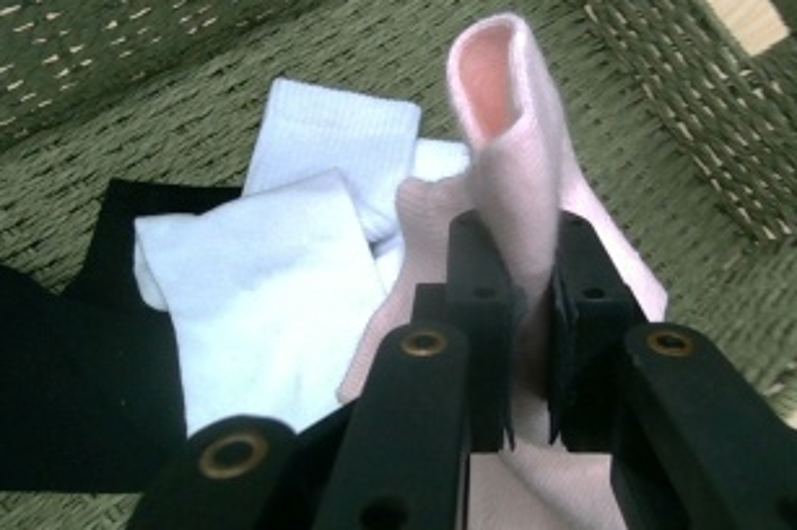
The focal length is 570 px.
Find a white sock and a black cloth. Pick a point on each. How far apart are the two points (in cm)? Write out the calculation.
White sock: pixel (266, 274), depth: about 22.4 cm
Black cloth: pixel (48, 391), depth: about 20.3 cm
Difference across the image: about 8.3 cm
Depth difference = 22.4 - 20.3 = 2.1 cm
Distance = sqrt(difference across the image^2 + depth difference^2) = sqrt(8.3^2 + 2.1^2) = 8.6 cm
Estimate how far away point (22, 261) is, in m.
0.227
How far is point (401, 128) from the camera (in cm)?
26.8
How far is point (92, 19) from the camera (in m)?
0.215
